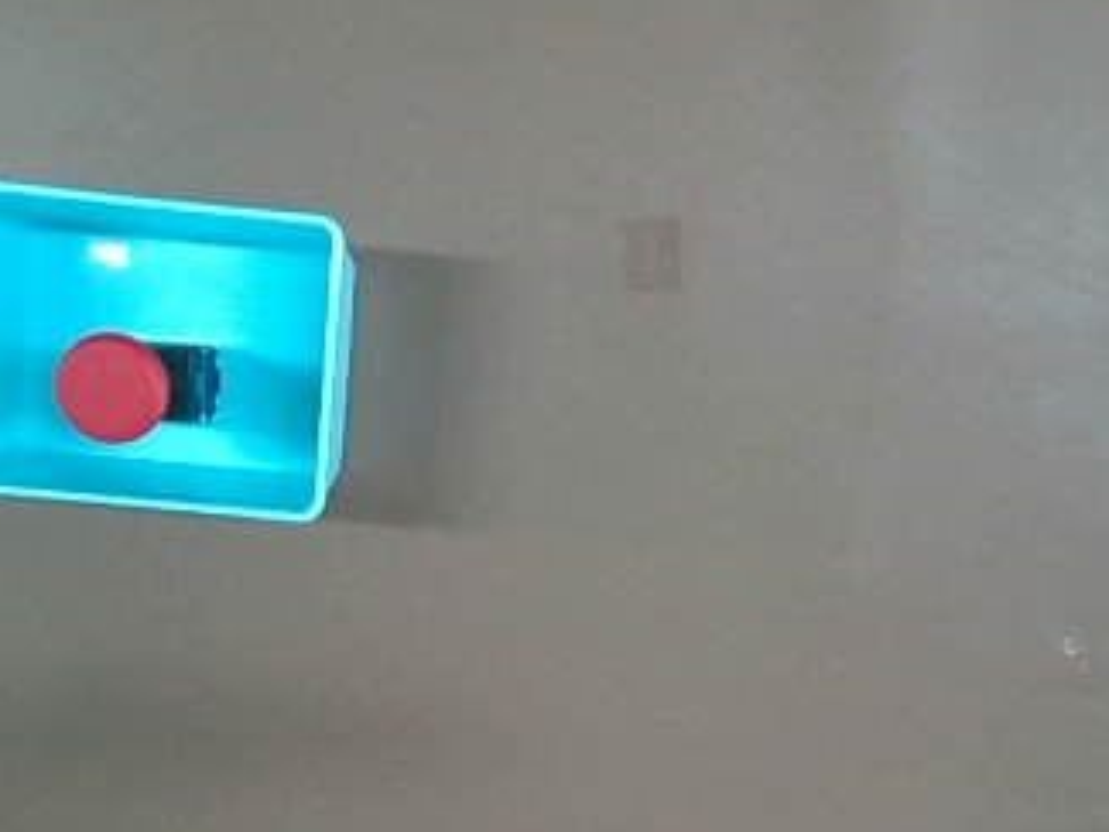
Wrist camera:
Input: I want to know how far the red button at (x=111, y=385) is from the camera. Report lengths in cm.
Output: Approximately 45.5cm.
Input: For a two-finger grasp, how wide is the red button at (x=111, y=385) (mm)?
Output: Approximately 38mm.
